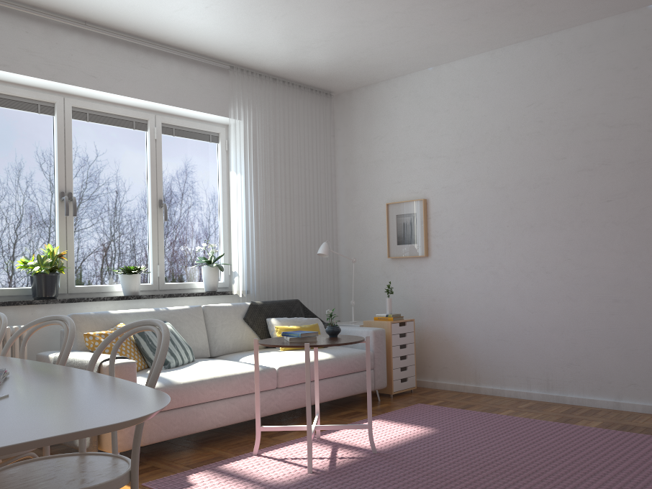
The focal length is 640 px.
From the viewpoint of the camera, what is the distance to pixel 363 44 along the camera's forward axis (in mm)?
5194

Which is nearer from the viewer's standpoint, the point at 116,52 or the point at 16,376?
the point at 16,376

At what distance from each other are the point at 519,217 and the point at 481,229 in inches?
14.2

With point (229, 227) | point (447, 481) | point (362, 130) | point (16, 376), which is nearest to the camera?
point (16, 376)

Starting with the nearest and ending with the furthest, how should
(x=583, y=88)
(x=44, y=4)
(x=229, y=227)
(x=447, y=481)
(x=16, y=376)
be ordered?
1. (x=16, y=376)
2. (x=447, y=481)
3. (x=44, y=4)
4. (x=583, y=88)
5. (x=229, y=227)

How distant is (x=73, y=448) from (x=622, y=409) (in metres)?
3.72

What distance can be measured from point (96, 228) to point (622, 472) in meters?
3.93

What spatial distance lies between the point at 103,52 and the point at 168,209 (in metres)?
1.33

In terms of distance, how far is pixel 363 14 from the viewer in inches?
181

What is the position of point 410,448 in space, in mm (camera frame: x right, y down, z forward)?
(497, 1200, 3711)

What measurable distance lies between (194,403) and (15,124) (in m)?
2.38

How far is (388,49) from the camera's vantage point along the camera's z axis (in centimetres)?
532

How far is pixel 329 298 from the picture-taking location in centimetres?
632

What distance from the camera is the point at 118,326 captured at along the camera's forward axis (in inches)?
169

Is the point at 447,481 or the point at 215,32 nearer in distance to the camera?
the point at 447,481

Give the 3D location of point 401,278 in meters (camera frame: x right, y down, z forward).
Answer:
(0.71, 0.32, 6.00)

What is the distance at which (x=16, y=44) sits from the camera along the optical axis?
14.3 feet

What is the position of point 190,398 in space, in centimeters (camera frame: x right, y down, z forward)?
(-81, 93, 383)

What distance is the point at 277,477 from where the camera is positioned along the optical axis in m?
3.27

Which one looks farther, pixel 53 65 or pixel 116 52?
pixel 116 52

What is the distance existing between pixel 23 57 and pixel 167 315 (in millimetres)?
1995

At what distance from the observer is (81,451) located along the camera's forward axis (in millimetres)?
1972

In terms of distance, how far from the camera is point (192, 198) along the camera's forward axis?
5.60 meters
